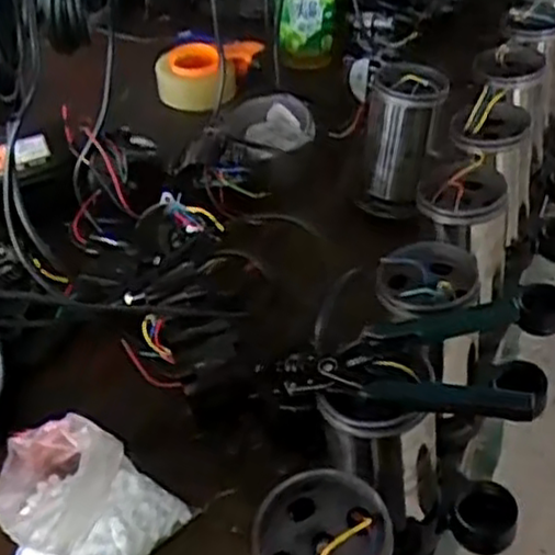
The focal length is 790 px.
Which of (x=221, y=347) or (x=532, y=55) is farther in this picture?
(x=532, y=55)

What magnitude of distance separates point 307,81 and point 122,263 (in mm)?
548

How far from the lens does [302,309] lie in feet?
2.798

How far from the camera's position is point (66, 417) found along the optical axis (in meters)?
0.676

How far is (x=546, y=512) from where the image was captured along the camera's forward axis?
149.2 centimetres

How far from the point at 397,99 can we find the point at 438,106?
48mm

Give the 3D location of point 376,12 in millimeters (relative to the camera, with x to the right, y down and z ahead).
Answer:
(151, -403, 1193)

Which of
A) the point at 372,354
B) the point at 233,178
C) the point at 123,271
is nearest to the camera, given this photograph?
the point at 372,354

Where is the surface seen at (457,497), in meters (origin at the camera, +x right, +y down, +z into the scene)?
(0.158, 0.192, 0.679)

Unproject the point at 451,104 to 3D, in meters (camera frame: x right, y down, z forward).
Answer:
(0.279, -0.277, 1.250)

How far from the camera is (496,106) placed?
843 mm

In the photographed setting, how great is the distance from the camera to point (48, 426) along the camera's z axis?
701 millimetres

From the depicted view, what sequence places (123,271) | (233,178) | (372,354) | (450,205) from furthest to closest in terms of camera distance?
1. (233,178)
2. (123,271)
3. (450,205)
4. (372,354)

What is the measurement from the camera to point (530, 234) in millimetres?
904

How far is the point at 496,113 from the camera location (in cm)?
84.6

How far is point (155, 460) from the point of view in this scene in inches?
30.24

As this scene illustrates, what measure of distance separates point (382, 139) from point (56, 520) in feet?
1.823

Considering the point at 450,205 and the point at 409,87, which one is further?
the point at 409,87

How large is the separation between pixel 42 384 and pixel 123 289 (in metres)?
0.139

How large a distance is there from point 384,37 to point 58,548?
0.884 meters

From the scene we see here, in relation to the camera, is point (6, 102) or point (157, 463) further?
point (157, 463)

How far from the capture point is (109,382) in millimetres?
866

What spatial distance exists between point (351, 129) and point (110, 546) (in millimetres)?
680
